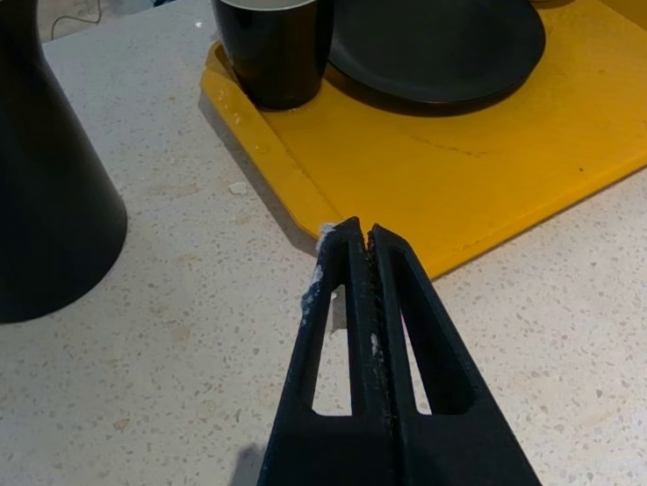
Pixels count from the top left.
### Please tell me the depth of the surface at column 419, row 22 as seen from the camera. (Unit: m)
0.536

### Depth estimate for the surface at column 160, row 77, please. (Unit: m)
0.514

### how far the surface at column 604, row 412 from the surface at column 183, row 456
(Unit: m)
0.243

